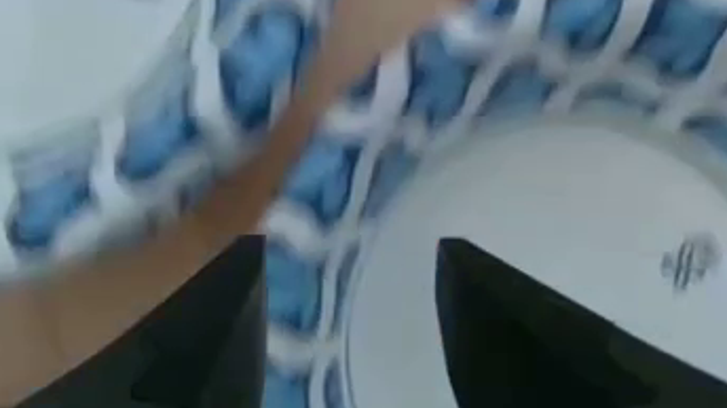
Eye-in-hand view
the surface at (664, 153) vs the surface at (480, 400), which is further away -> Farther: the surface at (664, 153)
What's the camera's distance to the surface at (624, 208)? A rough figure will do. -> Around 21 cm.
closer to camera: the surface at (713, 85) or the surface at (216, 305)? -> I'd say the surface at (216, 305).
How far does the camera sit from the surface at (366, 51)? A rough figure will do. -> 20 cm, roughly.
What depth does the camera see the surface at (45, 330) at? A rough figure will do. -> It's roughly 19 cm from the lens.
